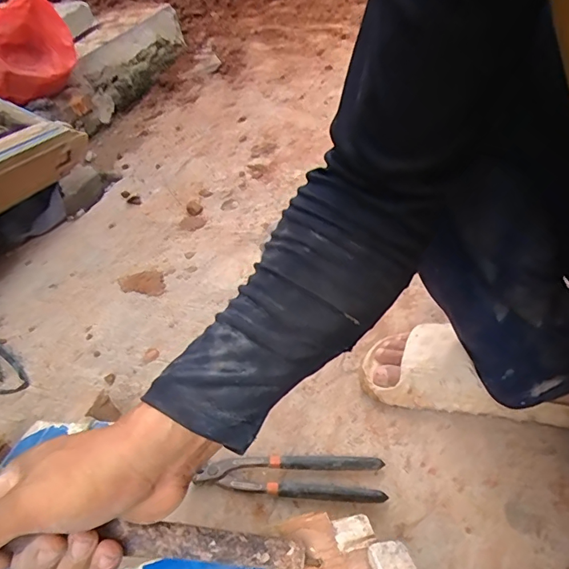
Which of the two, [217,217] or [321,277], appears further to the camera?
[217,217]

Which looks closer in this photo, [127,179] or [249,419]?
[249,419]

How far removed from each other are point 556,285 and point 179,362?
389mm

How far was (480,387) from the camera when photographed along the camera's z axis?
0.548 meters

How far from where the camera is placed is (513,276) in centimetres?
44.7

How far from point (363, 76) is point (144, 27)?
1941 millimetres

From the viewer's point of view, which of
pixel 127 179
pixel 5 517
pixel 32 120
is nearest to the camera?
pixel 5 517

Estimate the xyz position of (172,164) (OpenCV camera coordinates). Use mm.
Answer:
(-304, -320, 1235)

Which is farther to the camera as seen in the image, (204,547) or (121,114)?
(121,114)

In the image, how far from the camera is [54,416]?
62.1cm

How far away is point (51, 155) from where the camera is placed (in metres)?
0.943

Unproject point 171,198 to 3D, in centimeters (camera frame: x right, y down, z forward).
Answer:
(-27.0, -20.1, 108.7)

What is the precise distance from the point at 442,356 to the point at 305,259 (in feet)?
1.114

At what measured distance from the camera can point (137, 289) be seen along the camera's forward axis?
0.823 meters

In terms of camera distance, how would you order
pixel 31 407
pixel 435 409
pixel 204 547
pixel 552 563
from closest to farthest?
pixel 204 547 → pixel 552 563 → pixel 435 409 → pixel 31 407

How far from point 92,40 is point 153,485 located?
5.729 ft

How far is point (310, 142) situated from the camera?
1243 millimetres

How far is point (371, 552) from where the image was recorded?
0.309 metres

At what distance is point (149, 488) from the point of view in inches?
9.90

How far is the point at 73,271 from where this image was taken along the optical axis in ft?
2.889

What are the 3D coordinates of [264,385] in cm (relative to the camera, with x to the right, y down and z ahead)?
(-1.3, 6.5, 28.6)

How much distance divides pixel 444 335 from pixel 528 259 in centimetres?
18.5

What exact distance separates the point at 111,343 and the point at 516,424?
23.34 inches
